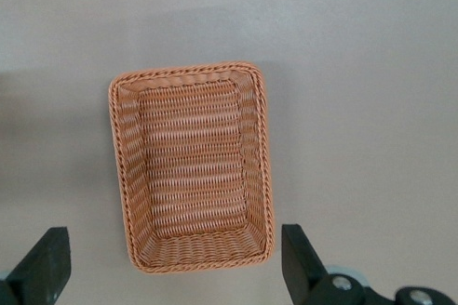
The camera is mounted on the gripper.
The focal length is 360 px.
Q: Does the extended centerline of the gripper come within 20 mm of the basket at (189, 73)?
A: no
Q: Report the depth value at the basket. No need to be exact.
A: around 573 mm
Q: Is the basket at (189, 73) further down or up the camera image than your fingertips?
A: up
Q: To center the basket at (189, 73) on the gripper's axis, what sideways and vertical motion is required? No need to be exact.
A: left by 2 mm, up by 55 mm
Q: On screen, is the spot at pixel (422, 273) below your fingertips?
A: yes
